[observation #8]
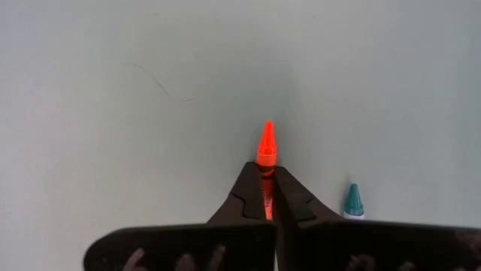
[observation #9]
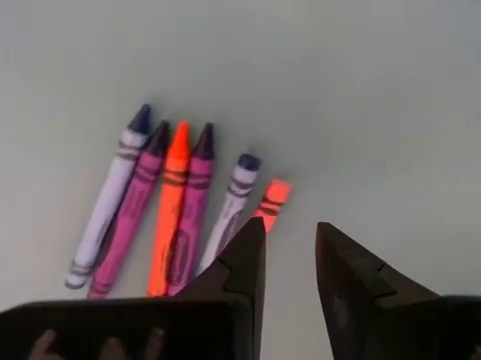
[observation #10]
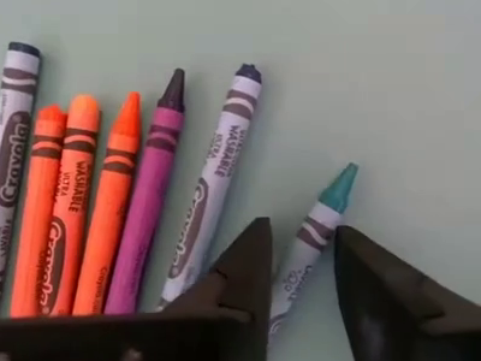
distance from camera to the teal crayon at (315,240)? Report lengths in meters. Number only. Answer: 0.102
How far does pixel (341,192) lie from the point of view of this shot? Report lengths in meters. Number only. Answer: 0.100
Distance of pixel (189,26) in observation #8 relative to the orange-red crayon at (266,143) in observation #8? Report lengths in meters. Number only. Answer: 0.054
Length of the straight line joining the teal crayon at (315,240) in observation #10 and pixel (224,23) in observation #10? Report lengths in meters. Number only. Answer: 0.066
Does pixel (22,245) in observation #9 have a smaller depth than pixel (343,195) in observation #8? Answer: no
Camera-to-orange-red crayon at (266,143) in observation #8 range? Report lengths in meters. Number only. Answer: 0.102
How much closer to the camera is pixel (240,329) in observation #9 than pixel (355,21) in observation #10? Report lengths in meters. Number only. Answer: 0.046
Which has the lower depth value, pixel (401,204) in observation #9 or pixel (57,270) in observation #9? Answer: pixel (401,204) in observation #9
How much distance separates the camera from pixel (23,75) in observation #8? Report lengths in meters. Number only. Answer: 0.098
